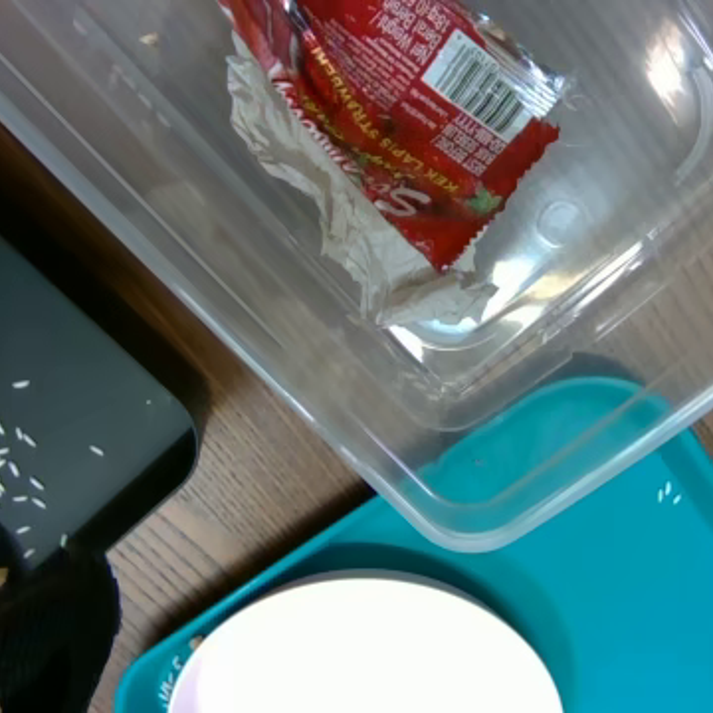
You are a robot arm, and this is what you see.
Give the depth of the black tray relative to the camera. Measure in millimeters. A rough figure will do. 273 millimetres
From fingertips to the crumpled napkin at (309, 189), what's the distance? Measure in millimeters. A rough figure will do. 159 millimetres
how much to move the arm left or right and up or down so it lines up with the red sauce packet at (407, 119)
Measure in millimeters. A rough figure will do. 5 millimetres left and 53 millimetres up
